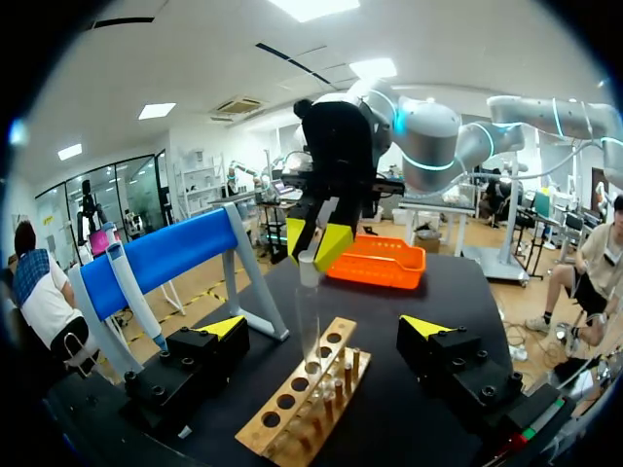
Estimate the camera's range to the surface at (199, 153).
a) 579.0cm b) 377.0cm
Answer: b
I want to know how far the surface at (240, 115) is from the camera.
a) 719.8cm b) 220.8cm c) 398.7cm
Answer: c
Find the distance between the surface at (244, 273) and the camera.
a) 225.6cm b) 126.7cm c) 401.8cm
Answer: a
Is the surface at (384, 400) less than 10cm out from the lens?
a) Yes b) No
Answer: b
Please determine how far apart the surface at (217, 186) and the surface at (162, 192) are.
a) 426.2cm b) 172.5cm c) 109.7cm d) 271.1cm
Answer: b
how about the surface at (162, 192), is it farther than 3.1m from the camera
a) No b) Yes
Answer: b
